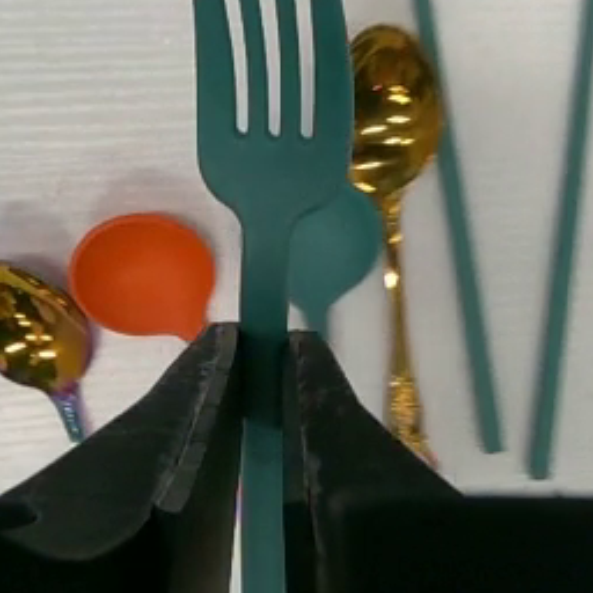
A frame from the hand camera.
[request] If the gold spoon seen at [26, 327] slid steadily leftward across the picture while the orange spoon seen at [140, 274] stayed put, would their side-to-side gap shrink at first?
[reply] No.
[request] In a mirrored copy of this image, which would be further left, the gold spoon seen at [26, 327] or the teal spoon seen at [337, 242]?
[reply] The teal spoon.
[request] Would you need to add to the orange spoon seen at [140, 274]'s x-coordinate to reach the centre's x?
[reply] Yes.
